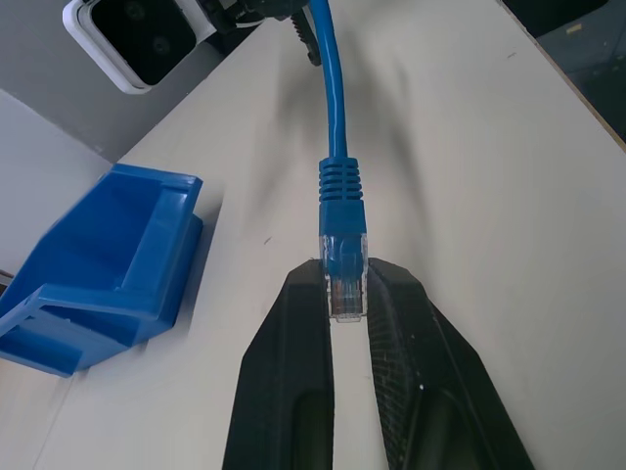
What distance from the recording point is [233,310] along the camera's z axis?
223mm

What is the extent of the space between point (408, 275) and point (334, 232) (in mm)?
23

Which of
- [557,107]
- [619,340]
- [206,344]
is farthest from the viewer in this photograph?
[206,344]

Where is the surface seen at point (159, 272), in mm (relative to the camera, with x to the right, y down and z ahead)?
(-95, 24, 242)

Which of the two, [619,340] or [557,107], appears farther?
[557,107]

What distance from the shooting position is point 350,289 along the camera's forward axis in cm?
9.5

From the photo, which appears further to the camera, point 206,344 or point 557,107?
point 206,344

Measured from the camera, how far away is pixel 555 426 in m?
0.097

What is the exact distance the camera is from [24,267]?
0.321m

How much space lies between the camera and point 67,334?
0.254 meters

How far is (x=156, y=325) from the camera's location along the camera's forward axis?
0.839ft

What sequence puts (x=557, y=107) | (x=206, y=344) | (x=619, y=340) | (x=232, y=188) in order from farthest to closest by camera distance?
(x=232, y=188) → (x=206, y=344) → (x=557, y=107) → (x=619, y=340)

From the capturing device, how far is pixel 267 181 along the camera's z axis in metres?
0.279

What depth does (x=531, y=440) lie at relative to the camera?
0.098 meters

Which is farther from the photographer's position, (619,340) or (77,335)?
(77,335)

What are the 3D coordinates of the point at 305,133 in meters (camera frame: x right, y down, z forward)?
(-0.004, -0.073, 0.279)

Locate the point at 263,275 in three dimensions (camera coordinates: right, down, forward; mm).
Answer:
(-27, 23, 220)

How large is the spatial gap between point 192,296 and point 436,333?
22.6 centimetres

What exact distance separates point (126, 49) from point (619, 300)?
20.9cm

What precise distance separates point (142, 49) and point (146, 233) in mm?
125

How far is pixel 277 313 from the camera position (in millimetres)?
72

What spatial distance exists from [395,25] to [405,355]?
0.906 ft
